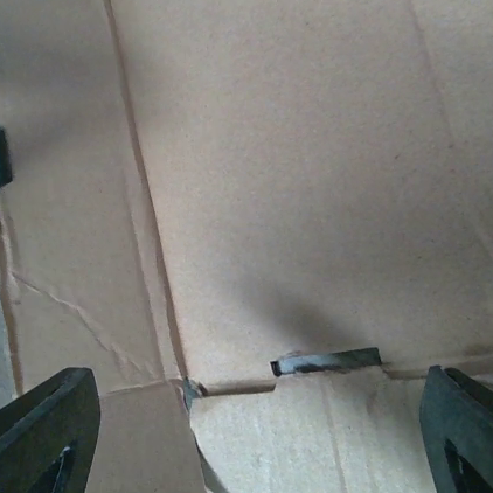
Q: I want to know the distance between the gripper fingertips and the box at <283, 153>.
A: 5.9 centimetres
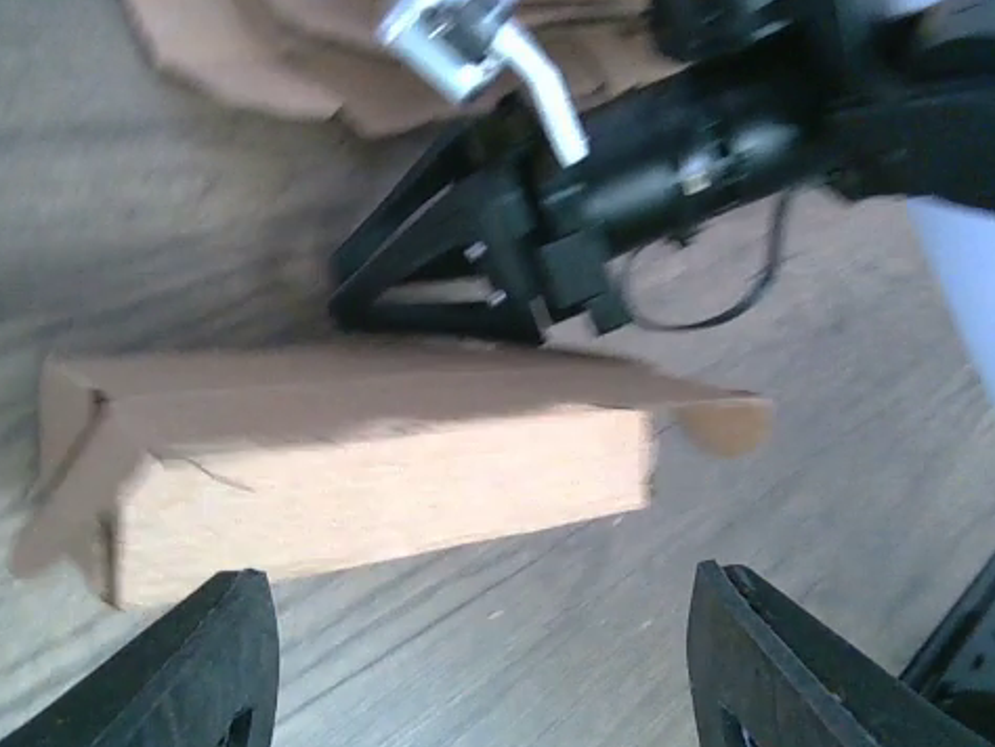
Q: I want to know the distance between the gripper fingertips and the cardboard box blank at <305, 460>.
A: 11.3 centimetres
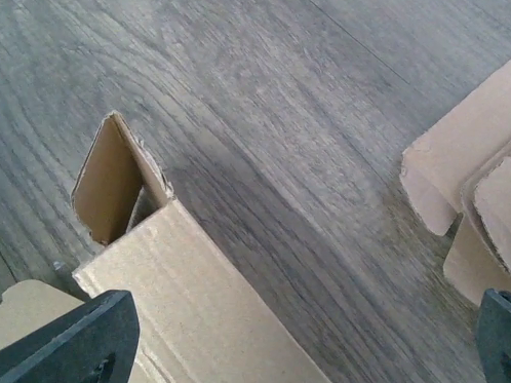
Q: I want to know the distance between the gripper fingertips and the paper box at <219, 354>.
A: 6.7 centimetres
